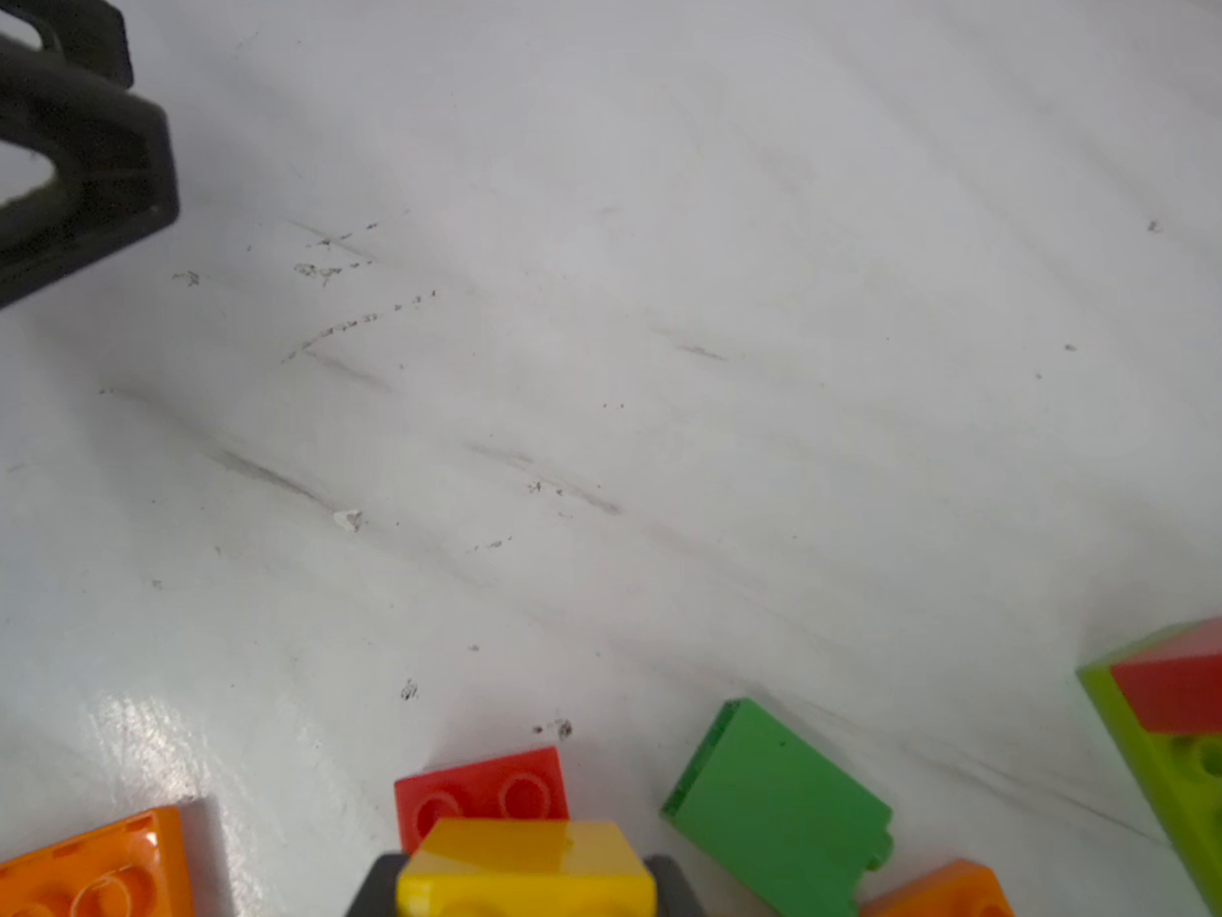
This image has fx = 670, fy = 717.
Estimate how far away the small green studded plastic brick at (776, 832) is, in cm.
13.9
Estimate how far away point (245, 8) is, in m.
0.223
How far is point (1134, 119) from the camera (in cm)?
21.5
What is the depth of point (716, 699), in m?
0.166
